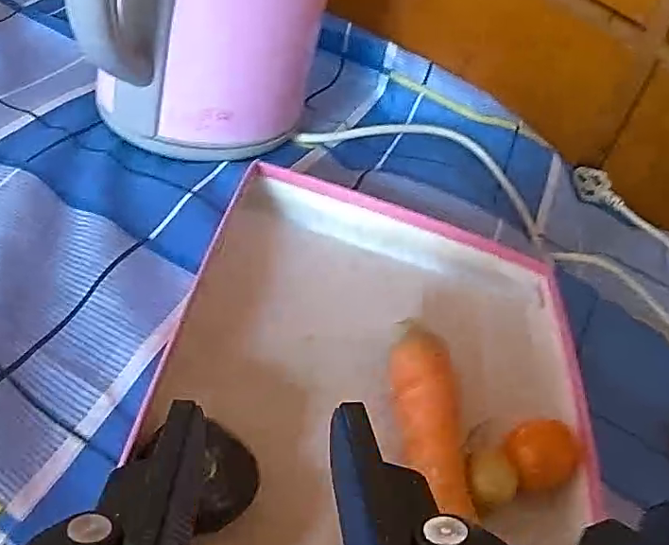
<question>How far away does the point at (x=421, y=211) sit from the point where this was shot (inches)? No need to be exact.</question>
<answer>I'd estimate 14 in.</answer>
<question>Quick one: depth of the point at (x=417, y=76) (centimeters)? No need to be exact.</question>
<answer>48 cm or so.</answer>
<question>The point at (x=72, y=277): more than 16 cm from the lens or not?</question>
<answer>Yes.</answer>
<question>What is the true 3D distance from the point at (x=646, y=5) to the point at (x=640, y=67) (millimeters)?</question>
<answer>About 57 mm.</answer>
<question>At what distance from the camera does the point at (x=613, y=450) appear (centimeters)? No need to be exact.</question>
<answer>Roughly 29 cm from the viewpoint.</answer>
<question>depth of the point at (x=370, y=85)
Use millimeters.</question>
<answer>It's roughly 491 mm from the lens.</answer>
